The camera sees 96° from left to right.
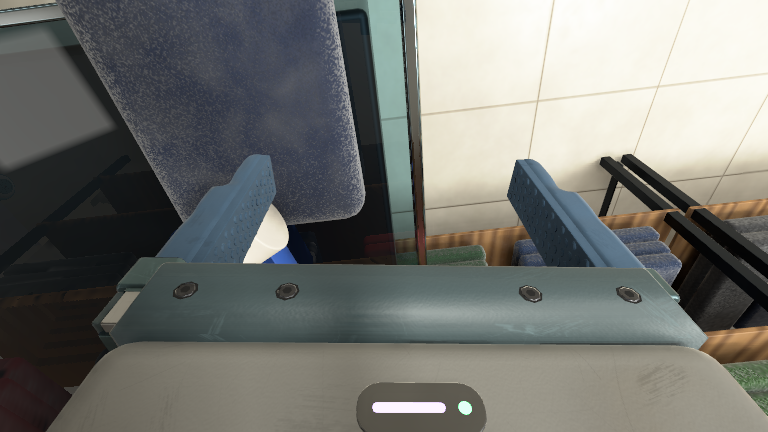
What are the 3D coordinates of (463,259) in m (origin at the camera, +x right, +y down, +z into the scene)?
(0.253, 0.139, 1.105)

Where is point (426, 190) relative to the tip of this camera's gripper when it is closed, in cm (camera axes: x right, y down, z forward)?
(18.4, -9.4, 137.3)

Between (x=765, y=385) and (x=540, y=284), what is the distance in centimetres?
106.4

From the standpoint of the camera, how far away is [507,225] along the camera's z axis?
1.68 metres

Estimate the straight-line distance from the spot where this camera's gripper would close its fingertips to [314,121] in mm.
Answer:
225

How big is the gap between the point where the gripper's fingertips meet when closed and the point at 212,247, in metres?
0.09

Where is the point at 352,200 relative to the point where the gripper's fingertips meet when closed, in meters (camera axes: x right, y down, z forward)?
(-0.043, 0.000, 0.261)

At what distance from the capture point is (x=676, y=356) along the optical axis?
2.37 inches

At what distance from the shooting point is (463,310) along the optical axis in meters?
0.07

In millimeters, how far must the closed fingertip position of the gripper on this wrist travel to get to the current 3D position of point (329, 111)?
221

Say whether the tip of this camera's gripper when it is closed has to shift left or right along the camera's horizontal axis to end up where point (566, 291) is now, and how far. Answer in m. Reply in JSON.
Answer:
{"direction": "right", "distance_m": 0.034}

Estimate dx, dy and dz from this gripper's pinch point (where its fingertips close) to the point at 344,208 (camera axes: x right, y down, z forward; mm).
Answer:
(-53, 10, 264)

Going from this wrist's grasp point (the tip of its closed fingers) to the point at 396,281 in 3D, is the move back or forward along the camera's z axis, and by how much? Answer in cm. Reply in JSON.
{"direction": "back", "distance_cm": 8.8}

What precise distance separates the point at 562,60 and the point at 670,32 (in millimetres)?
364

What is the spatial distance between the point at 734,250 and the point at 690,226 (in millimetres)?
121

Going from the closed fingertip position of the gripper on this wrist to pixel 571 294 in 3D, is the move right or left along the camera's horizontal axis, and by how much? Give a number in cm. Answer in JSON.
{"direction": "right", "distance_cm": 3.5}

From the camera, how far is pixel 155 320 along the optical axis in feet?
0.21

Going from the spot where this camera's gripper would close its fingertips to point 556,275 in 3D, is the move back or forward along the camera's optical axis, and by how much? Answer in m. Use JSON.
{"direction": "back", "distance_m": 0.086}

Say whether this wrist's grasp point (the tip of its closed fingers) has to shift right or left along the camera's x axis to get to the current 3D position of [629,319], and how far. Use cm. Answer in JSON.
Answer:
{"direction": "right", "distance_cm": 4.3}

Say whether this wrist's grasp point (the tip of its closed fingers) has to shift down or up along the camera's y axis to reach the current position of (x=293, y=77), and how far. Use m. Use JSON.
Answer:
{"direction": "up", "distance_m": 0.114}
